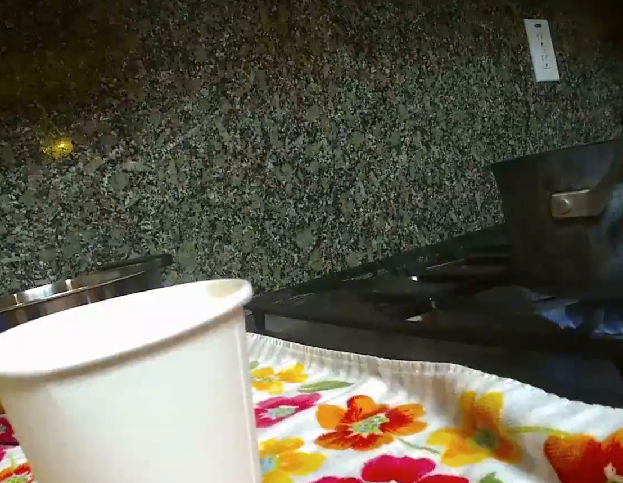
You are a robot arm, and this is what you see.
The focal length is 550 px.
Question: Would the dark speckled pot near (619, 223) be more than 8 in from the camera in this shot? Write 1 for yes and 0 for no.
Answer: 1

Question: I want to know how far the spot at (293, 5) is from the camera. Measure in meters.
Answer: The spot at (293, 5) sits about 0.775 m away.

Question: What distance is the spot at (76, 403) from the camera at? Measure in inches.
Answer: That's 4.6 in.

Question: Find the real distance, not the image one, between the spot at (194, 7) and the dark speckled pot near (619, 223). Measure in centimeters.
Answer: I get 55.1 cm.

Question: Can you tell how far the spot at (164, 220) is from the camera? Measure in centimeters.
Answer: Its depth is about 65.7 cm.

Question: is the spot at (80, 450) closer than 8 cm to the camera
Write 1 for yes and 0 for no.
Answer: 0

